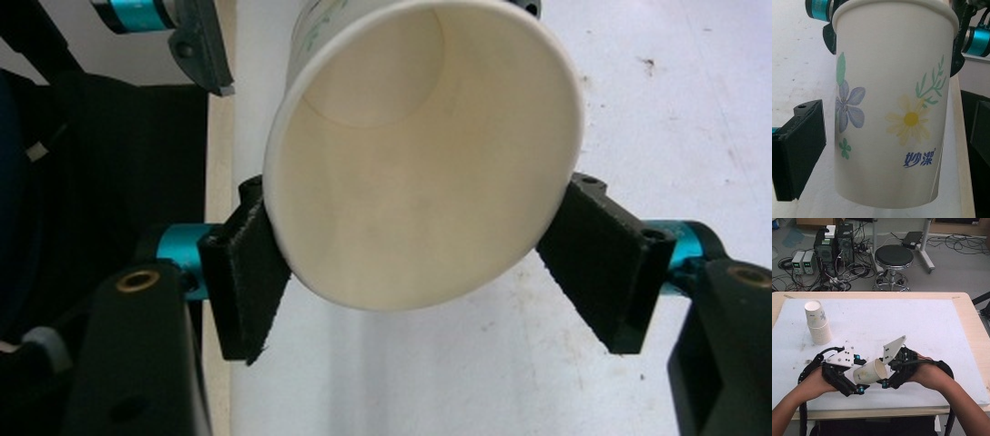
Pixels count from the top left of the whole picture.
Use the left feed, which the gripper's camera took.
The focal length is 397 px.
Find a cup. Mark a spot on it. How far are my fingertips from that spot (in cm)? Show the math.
Where the fingertips would meet: at (416, 240), depth ≈ 11.2 cm
Cup: at (423, 155), depth ≈ 13.4 cm
Ahead = object depth - fingertip depth = 13.4 - 11.2 = 2.2 cm
Right of the fingertips ≈ 0.4 cm
Down from the fingertips ≈ -2.8 cm
Distance = sqrt(ahead^2 + right^2 + down^2) = sqrt(2.2^2 + 0.4^2 + (-2.8)^2) = 3.6 cm
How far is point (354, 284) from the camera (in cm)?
9.9
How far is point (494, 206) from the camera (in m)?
0.108
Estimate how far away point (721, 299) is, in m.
0.063
